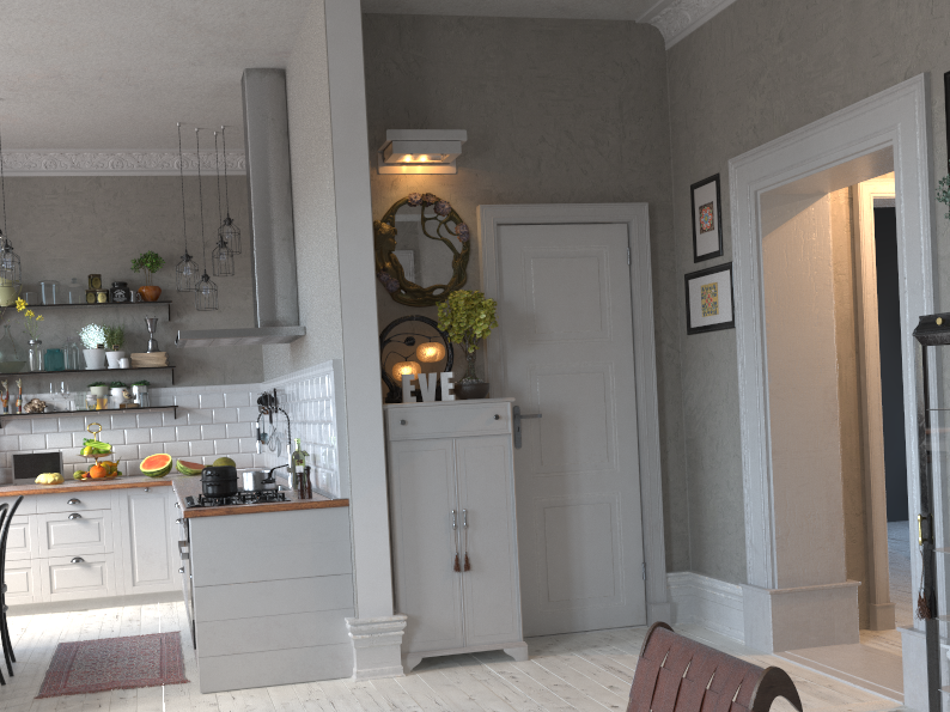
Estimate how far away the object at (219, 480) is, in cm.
513.7
